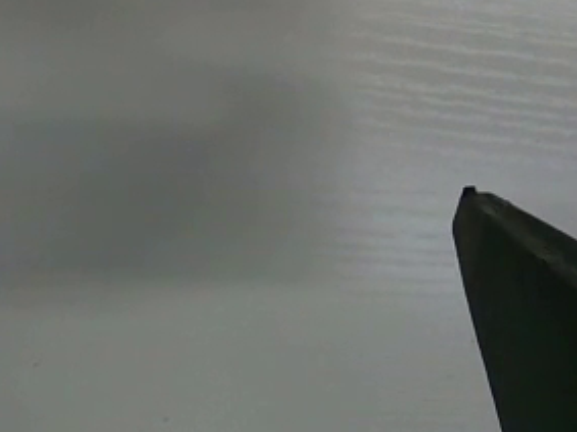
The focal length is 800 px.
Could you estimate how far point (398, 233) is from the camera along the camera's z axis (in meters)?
0.219

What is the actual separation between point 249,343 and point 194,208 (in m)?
0.044

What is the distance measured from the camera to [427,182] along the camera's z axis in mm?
213

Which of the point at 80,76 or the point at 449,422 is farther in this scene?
the point at 449,422

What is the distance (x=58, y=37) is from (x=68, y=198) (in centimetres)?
4.3

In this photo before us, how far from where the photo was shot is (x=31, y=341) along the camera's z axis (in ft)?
0.737

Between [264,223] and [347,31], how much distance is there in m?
0.055

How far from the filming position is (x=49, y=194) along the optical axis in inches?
8.10

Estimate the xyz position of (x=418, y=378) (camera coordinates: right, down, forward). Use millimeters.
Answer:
(37, 46, 240)

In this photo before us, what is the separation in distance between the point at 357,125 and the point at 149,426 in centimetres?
10.8

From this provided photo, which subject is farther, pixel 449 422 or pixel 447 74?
pixel 449 422

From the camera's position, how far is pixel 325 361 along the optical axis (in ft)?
0.772

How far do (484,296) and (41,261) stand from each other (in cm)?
12.5

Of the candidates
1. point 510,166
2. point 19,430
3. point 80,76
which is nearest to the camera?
point 80,76

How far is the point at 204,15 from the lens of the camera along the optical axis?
0.189m

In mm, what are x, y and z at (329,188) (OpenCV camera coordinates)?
(11, -8, 212)

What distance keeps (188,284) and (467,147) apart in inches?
3.27

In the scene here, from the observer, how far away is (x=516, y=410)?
0.122 m

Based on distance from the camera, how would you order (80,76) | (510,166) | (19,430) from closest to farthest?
1. (80,76)
2. (510,166)
3. (19,430)

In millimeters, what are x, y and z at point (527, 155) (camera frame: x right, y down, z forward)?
(62, -16, 212)

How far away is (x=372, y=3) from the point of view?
191 mm

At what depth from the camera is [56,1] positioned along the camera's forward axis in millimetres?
184

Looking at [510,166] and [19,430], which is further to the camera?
[19,430]
